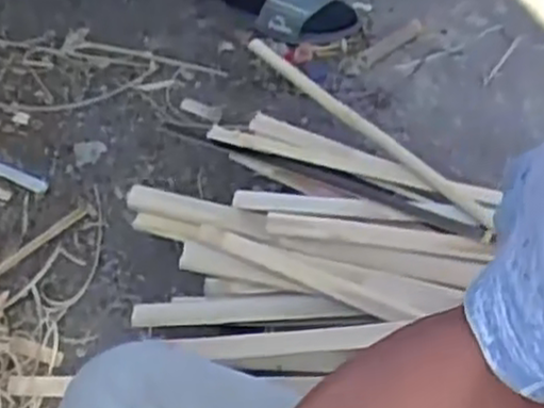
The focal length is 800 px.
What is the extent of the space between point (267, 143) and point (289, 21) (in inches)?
13.08

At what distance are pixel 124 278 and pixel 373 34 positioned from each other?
1.874 feet

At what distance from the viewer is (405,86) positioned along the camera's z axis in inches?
48.11

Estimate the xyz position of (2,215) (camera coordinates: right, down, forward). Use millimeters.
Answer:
(-385, 17, 1179)

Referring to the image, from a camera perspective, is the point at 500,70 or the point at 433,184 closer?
the point at 433,184

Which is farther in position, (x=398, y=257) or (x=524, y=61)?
(x=524, y=61)

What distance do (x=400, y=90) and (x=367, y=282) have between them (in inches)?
15.97

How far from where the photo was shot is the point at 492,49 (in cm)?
126.6

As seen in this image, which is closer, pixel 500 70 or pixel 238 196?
pixel 238 196

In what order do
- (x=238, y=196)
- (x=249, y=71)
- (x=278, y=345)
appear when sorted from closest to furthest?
1. (x=278, y=345)
2. (x=238, y=196)
3. (x=249, y=71)

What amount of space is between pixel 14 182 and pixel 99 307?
264mm

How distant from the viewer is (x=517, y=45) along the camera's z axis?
126.6 centimetres

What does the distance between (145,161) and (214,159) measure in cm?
12.7

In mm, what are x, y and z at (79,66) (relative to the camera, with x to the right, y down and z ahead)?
(-317, -227, 1355)

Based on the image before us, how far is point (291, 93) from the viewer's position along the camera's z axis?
122.5 cm

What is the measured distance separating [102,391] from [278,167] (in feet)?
1.583

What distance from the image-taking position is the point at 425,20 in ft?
4.323

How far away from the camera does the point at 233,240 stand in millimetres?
985

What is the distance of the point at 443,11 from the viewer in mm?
1340

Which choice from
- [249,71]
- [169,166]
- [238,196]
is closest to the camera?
[238,196]

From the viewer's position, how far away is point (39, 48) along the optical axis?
1380 millimetres

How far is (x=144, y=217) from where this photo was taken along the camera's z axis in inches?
40.98

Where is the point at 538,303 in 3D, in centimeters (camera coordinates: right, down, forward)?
(10.7, 4.0, 31.8)
